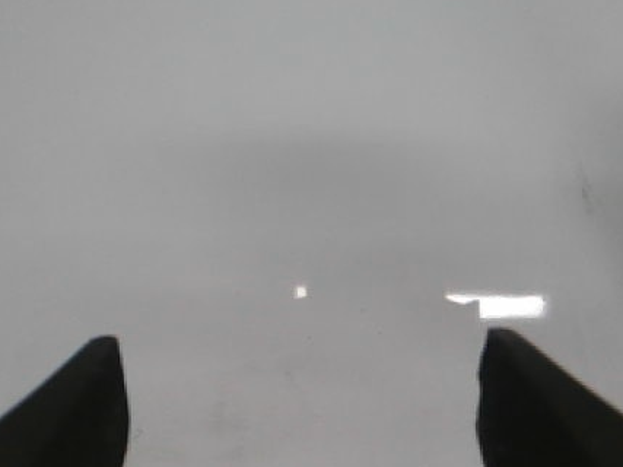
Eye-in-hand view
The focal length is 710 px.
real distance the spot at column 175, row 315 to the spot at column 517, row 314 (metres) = 0.15
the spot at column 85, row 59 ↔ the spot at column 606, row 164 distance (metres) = 0.24
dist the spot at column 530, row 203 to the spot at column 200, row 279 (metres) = 0.15
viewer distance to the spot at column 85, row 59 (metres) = 0.33
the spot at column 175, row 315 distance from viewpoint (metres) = 0.33
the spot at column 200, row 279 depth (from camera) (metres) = 0.33
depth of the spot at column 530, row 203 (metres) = 0.31
